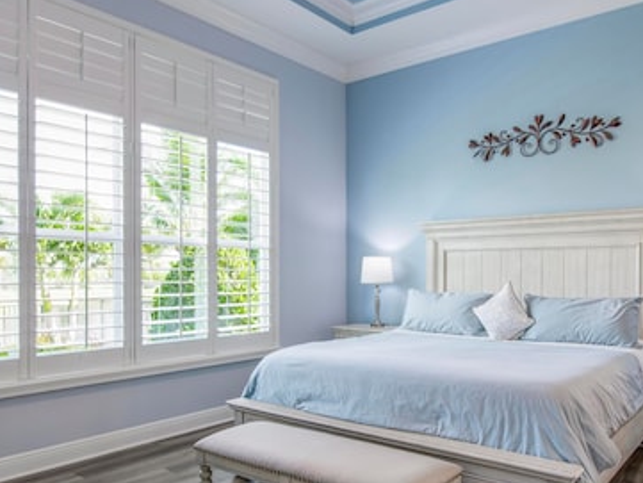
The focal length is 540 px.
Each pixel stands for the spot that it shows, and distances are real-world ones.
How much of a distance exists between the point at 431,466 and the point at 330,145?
407cm

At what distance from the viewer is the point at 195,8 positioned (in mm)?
4480

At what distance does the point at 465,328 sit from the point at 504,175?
4.80 feet

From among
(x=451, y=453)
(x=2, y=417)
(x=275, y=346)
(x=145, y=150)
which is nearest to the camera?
(x=451, y=453)

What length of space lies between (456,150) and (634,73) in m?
1.57

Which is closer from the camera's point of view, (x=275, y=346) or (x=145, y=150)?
(x=145, y=150)

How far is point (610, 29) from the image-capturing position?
4.01 meters

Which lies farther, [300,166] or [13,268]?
[300,166]

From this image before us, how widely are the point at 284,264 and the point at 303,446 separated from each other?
2828 millimetres

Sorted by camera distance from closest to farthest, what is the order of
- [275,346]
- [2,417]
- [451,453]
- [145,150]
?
[451,453] < [2,417] < [145,150] < [275,346]

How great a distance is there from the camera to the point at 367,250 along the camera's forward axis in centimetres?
557

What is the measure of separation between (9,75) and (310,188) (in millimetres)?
2559

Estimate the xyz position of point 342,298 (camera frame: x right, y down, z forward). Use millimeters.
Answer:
(249, 611, 5678)

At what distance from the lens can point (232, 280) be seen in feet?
15.3

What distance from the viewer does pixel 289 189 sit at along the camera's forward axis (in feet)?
17.0

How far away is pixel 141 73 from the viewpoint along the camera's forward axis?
4162mm

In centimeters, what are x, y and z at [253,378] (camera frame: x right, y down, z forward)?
(-40, 85, 333)

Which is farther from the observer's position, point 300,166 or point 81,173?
point 300,166

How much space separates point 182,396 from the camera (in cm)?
425

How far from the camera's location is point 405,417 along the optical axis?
99.7 inches

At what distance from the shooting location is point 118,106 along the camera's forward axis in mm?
4016

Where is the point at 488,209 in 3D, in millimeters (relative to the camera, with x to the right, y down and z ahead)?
(1484, -276, 4643)

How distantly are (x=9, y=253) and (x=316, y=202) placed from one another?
2708mm
